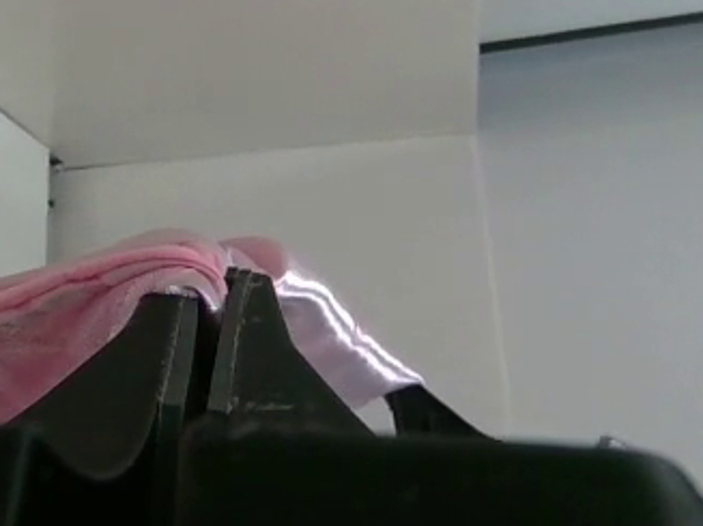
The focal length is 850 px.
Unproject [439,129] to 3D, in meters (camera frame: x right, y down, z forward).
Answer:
(0.108, -0.167, 1.064)

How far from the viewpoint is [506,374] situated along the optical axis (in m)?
1.01

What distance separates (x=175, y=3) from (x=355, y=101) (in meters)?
0.29

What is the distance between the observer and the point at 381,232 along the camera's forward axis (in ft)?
3.51

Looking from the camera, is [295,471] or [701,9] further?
[701,9]

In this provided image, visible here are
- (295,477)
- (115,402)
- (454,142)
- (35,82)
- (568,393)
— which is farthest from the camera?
(454,142)

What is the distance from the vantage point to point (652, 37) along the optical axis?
3.468ft

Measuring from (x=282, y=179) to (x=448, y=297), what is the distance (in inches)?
10.25

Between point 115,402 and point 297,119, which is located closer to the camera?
point 115,402

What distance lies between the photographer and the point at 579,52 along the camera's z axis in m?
1.07

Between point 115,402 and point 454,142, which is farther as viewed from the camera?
point 454,142

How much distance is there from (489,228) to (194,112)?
1.247ft

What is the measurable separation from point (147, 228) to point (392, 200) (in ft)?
1.08

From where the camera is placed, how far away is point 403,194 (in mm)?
1075

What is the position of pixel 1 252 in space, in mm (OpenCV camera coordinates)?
(-397, -11, 921)

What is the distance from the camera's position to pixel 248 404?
0.09 metres

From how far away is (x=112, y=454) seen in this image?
0.228 feet

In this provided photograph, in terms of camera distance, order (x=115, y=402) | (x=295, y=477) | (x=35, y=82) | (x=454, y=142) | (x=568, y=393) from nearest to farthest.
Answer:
(x=295, y=477), (x=115, y=402), (x=35, y=82), (x=568, y=393), (x=454, y=142)

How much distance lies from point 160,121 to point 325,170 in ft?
0.74

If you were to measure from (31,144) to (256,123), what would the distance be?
0.29m

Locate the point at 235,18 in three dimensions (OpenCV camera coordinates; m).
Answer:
(-0.108, -0.230, 0.770)

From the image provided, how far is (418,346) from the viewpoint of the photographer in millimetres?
1035

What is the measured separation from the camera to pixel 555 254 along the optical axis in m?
1.03
